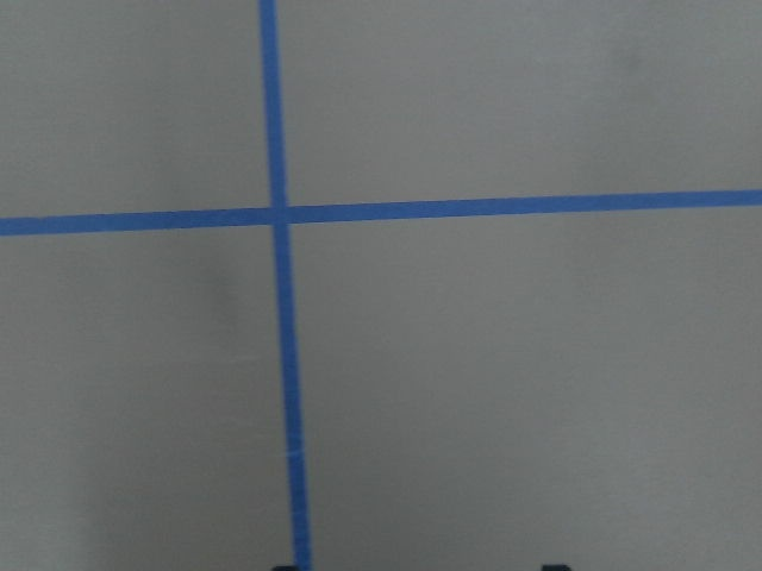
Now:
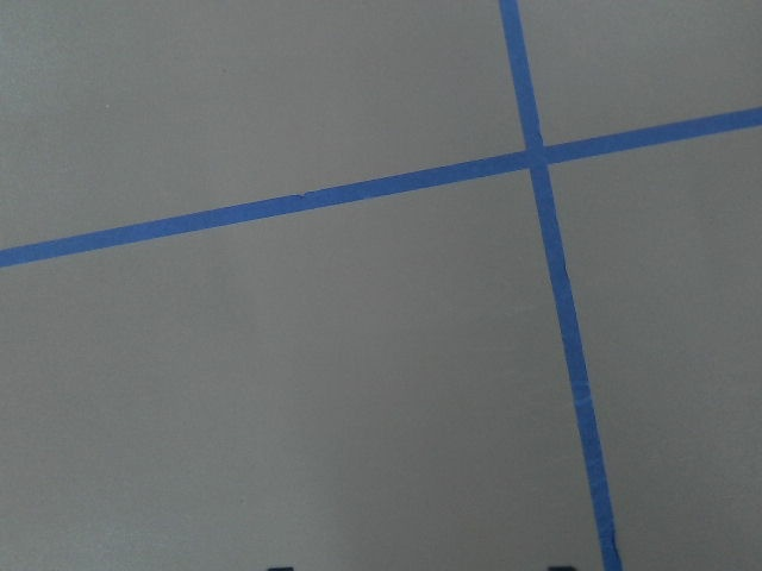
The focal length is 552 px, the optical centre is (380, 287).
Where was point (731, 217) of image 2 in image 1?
[451, 294]
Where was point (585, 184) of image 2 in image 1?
[321, 247]
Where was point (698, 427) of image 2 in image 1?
[400, 487]
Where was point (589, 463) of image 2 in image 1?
[295, 513]
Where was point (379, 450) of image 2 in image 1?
[88, 485]
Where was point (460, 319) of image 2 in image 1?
[186, 362]
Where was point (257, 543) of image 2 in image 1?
out of view
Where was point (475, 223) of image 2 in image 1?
[212, 270]
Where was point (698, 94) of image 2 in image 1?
[435, 178]
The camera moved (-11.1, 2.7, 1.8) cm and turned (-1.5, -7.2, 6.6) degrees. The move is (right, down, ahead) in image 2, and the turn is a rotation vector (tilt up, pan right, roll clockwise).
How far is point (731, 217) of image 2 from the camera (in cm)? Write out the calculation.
Match in image 1: (451, 294)
Lens distortion: small
Corrected for the turn = (451, 294) rotated by (1.5, 7.2, -6.6) degrees = (522, 267)
Parallax in x = 522 − 731 = -209 px
Pixels from centre = 522 − 380 = 142 px
Depth = (focal length × move right − pixels from centre × move ahead) ÷ parallax = (552 × (-11.1) − 142 × 1.8) ÷ (-209) = (-6127.2 − 255.6) ÷ (-209) = -6382.8 ÷ (-209) = 30.5 cm
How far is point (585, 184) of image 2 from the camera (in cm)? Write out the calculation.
Match in image 1: (321, 247)
Lens distortion: small
Corrected for the turn = (321, 247) rotated by (1.5, 7.2, -6.6) degrees = (385, 236)
Parallax in x = 385 − 585 = -200 px
Pixels from centre = 385 − 380 = 5 px
Depth = (focal length × move right − pixels from centre × move ahead) ÷ parallax = (552 × (-11.1) − 5 × 1.8) ÷ (-200) = (-6127.2 − 9) ÷ (-200) = -6136.2 ÷ (-200) = 30.7 cm
